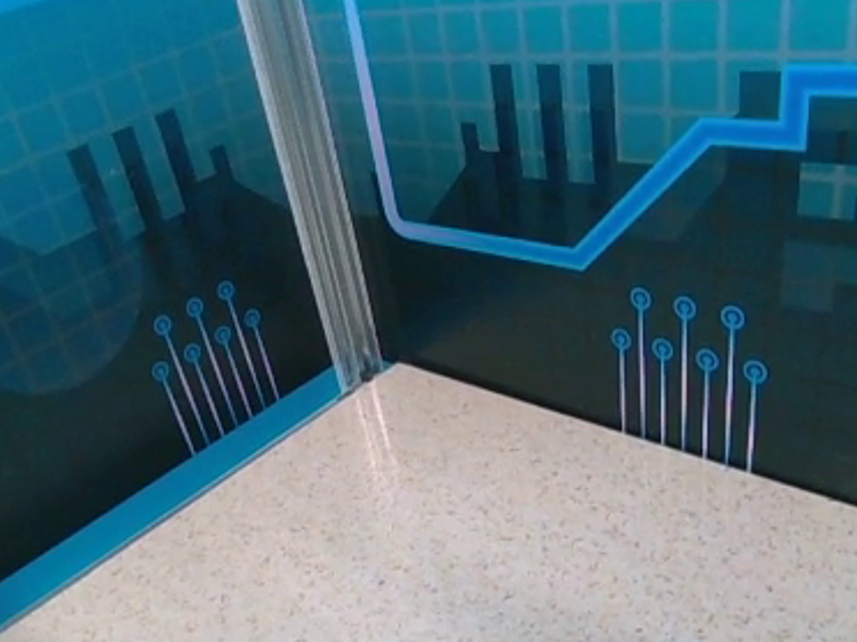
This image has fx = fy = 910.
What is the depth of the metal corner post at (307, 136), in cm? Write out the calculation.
Actual size ~ 5.4 cm
Edge pixels: (274, 145), (330, 131)
Size in the image = sqrt((330 - 274)**2 + (145 - 131)**2) = 58 px
Depth = focal length * actual size / size in the image = 910 * 5.4 / 58 = 84.7 cm
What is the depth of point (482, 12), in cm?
65.8
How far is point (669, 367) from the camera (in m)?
0.697
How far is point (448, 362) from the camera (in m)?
0.897
